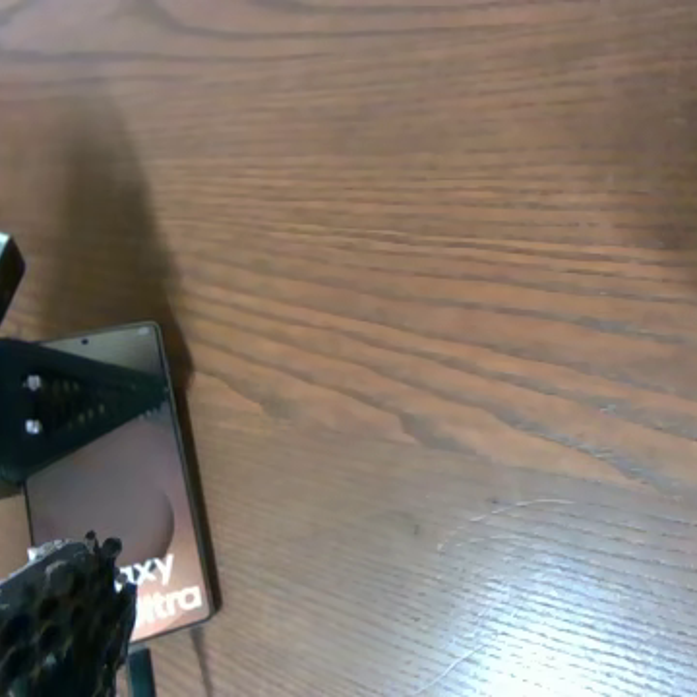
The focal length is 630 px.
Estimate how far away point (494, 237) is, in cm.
27.0
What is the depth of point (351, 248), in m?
0.305
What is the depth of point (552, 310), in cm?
25.4
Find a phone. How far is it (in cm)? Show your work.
Location: (111, 490)
Edges: (27, 505), (188, 471)
Apparent size = sqrt((188 - 27)**2 + (505 - 471)**2) = 165 px
Actual size ~ 8.2 cm
Depth = focal length * actual size / apparent size = 630 * 8.2 / 165 = 31.3 cm
